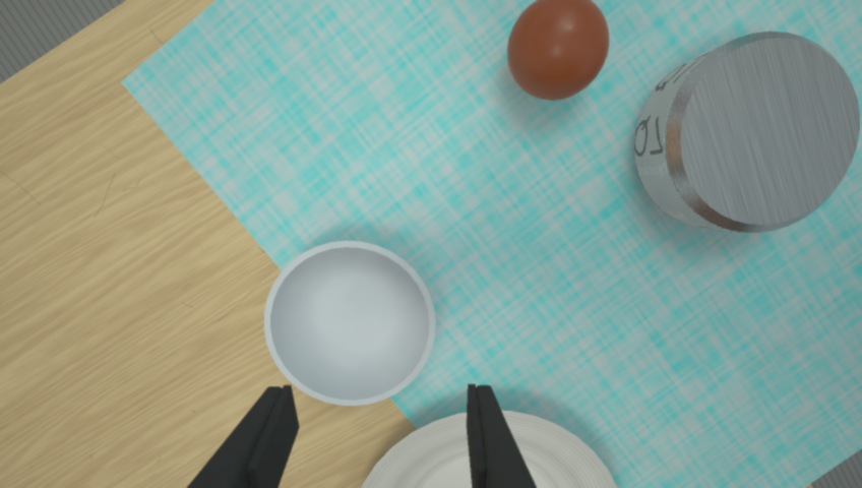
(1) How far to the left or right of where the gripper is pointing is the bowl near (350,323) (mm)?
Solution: Left 27 mm.
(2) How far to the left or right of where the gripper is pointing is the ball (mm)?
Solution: Right 64 mm.
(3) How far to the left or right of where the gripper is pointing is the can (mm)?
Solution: Right 149 mm.
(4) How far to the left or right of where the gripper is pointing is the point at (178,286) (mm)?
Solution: Left 116 mm.
